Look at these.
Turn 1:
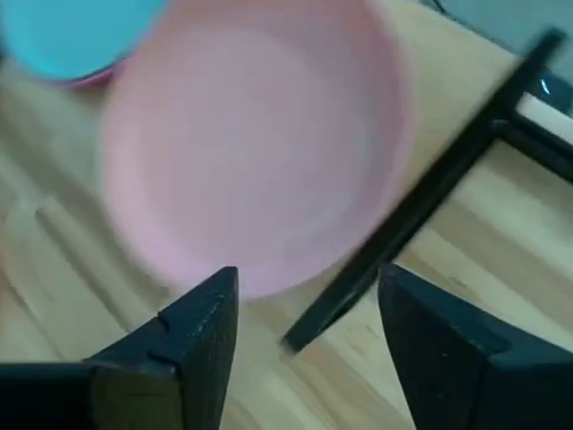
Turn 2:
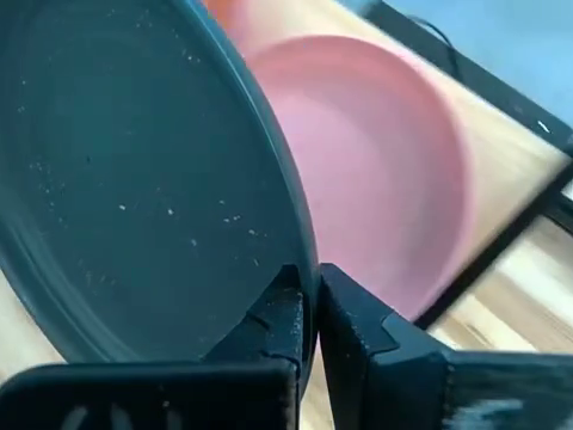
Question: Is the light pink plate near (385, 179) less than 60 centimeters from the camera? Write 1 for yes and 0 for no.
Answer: 1

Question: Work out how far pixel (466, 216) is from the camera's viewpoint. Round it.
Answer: I'd say 23 centimeters.

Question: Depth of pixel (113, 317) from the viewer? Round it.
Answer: That's 17 centimeters.

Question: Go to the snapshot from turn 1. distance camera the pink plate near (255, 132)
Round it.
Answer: The pink plate near (255, 132) sits about 25 centimeters away.

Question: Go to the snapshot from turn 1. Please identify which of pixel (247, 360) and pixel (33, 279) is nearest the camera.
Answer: Pixel (247, 360) is nearer.

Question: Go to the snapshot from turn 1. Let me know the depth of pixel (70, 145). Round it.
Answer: Maybe 50 centimeters.

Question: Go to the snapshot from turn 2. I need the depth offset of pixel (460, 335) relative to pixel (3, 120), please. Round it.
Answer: It's 20 centimeters farther away.

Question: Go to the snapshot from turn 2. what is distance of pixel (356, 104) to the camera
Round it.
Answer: It's about 26 centimeters away.

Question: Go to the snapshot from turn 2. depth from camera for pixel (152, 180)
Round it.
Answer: 14 centimeters, roughly.

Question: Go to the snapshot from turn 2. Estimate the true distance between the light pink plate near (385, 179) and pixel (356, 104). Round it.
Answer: Close to 5 centimeters.

